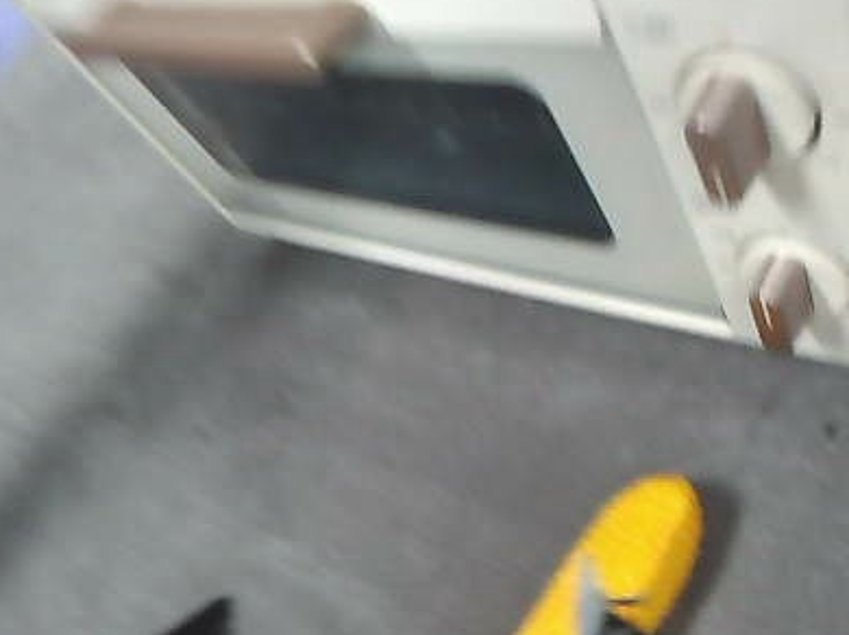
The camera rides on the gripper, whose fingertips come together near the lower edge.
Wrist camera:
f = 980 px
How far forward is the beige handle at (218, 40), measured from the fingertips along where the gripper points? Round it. Approximately 21 centimetres
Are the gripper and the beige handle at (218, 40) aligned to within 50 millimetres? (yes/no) No
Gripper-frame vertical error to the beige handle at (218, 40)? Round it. Up 8 centimetres
